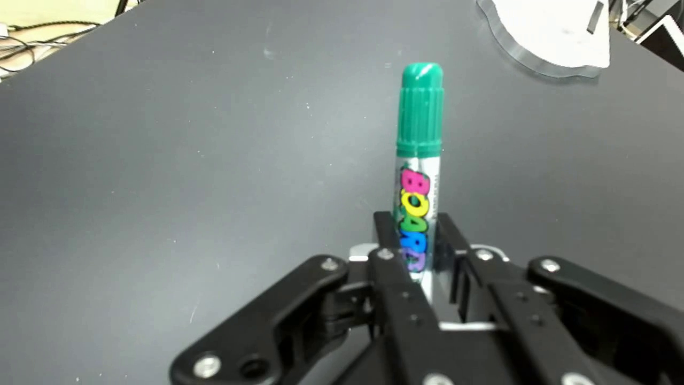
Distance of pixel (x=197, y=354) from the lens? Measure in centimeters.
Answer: About 8 cm.
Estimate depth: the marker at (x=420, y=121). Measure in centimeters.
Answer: About 15 cm.
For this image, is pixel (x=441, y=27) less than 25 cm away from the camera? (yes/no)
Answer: No.
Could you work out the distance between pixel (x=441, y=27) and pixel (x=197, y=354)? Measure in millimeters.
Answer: About 488 mm.
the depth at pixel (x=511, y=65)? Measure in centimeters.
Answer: About 49 cm.
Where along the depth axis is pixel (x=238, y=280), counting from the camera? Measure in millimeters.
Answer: About 279 mm.
